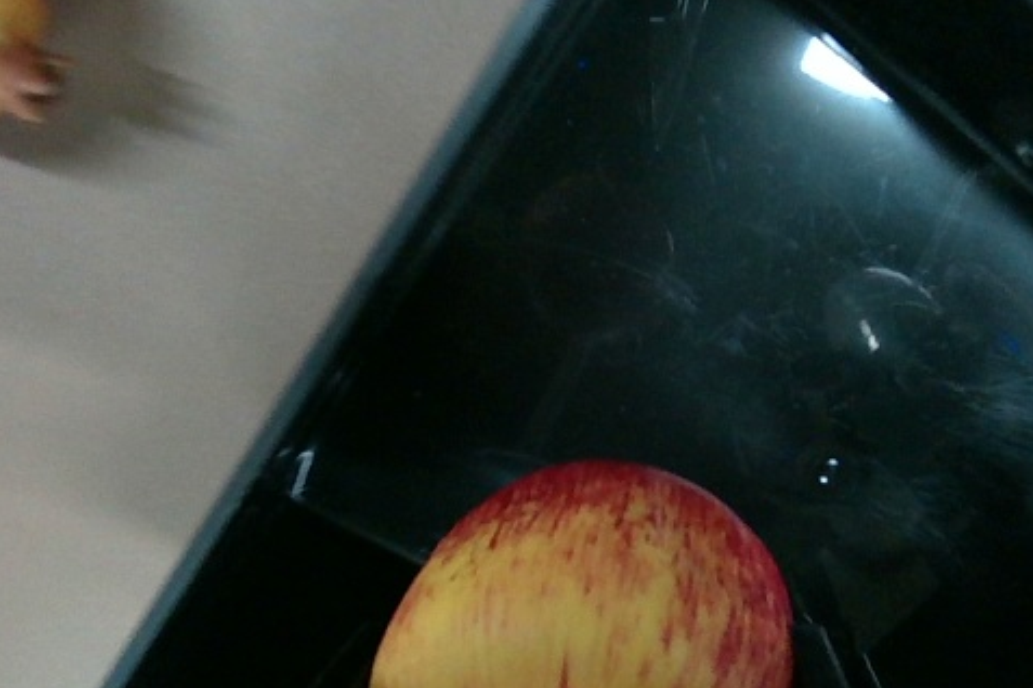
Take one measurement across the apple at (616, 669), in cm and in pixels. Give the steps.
Physical size ≈ 6.2 cm
Endpoints: (373, 669), (793, 669)
Size in pixels = 793 − 373 = 420 px
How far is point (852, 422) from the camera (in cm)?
28.2
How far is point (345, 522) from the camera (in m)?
0.287
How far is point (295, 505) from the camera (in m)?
0.282
